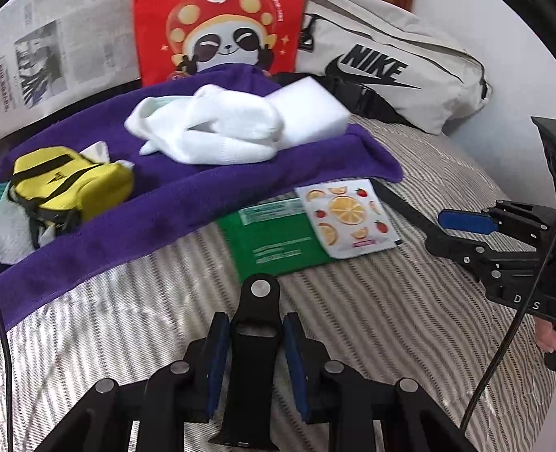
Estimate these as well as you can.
What distance separates the short buckle strap near column 251, row 364 from the camera?
A. 22cm B. 5cm C. 11cm
C
distance camera the point at column 305, row 138
A. 5cm B. 17cm C. 7cm D. 11cm
B
Can you estimate how far the short buckle strap near column 251, row 364 is from the point at column 304, row 411?
A. 8cm B. 3cm C. 5cm
C
What's the 3D distance the point at column 305, row 138 to the point at column 435, row 368?
A. 17cm B. 8cm C. 4cm
A
the point at column 210, row 175 vs the point at column 304, row 411, which is further away
A. the point at column 304, row 411 B. the point at column 210, row 175
B
How far away from the viewer does the point at column 263, row 318 sit?
A. 21cm B. 12cm
B
